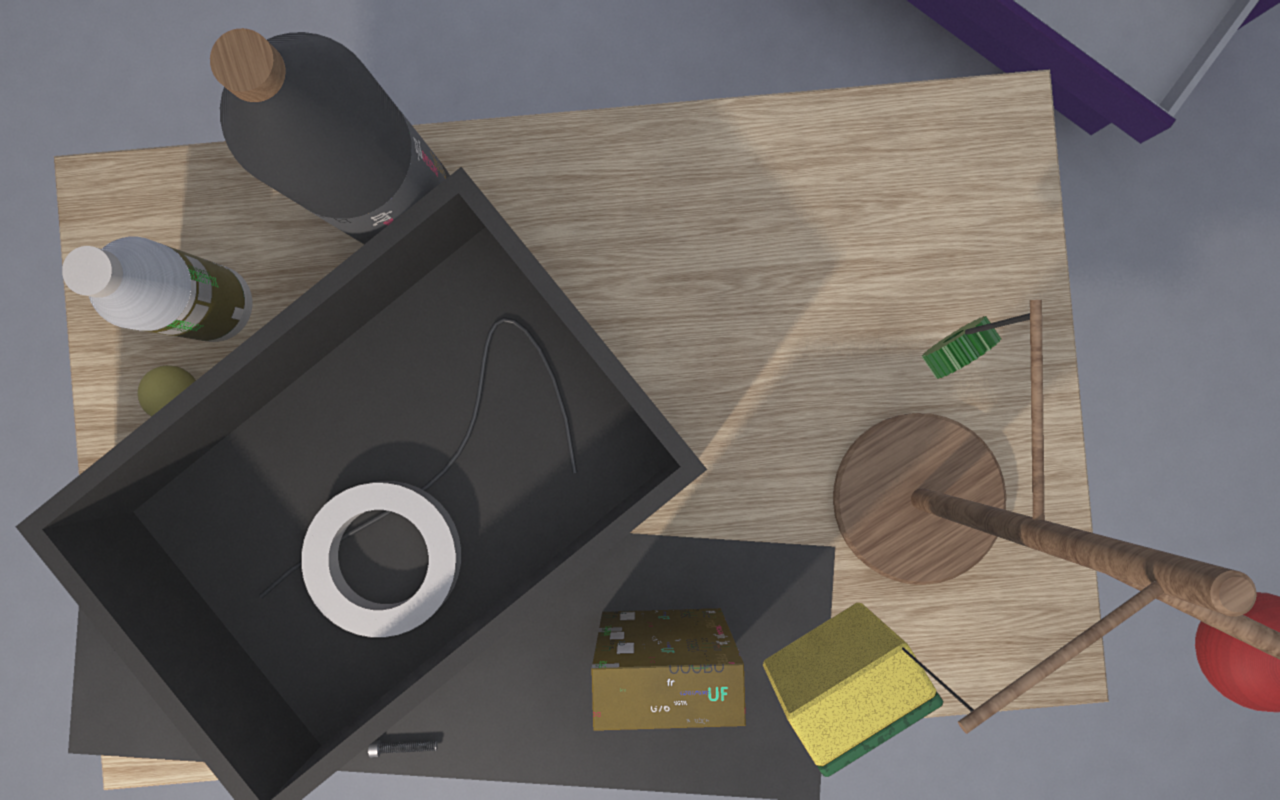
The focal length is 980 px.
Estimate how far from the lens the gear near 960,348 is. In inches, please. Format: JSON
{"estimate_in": 25.0}

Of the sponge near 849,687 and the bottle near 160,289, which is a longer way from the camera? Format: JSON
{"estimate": "bottle"}

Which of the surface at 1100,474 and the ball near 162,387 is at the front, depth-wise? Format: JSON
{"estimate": "ball near 162,387"}

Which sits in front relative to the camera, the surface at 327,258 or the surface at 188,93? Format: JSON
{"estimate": "surface at 327,258"}

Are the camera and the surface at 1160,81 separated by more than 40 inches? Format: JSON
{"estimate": true}

